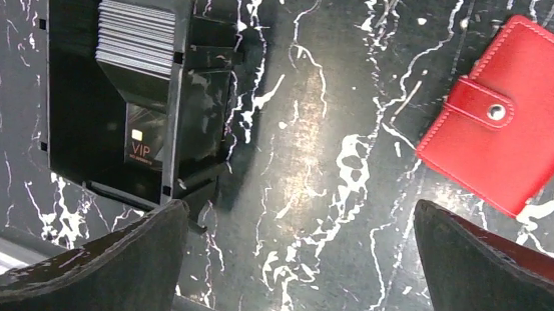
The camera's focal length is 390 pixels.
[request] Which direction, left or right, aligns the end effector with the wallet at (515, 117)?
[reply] right
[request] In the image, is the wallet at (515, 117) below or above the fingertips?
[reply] above
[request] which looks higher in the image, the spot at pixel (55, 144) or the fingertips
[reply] the spot at pixel (55, 144)
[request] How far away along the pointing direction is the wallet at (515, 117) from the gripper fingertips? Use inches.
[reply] 3.7 inches
